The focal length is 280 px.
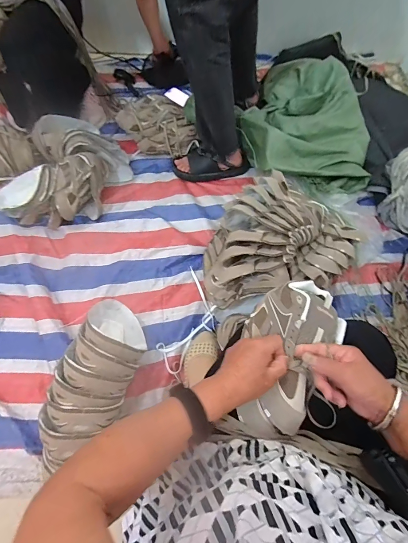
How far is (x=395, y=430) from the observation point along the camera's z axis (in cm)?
34.1

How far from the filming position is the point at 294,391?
1.312 feet

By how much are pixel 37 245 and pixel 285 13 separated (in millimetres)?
1912

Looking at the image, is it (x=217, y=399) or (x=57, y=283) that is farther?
(x=57, y=283)

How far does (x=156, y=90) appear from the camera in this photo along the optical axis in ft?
4.357

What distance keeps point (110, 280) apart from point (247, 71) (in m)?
1.018

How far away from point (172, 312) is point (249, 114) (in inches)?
31.07

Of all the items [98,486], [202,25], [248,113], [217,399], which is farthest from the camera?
[248,113]

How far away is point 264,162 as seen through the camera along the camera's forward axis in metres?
1.031

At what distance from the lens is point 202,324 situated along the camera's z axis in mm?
875

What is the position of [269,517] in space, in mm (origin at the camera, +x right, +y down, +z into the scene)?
(52, 194, 224)

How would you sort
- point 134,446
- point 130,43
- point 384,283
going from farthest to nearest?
point 130,43
point 384,283
point 134,446

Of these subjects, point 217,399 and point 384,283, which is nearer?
point 217,399

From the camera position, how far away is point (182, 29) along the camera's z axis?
0.804m

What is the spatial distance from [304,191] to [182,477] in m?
0.951

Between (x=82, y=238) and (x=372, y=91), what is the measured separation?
1.531m

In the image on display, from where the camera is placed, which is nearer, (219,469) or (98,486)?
(98,486)

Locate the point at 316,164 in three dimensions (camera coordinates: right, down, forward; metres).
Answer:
(0.407, -0.388, 1.028)

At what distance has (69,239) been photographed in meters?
0.973

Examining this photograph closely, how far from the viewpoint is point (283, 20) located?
1.708m

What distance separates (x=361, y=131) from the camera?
3.495 ft

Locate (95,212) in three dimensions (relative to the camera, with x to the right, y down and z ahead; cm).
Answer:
(-39.1, -21.3, 102.0)

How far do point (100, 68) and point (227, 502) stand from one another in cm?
176.0
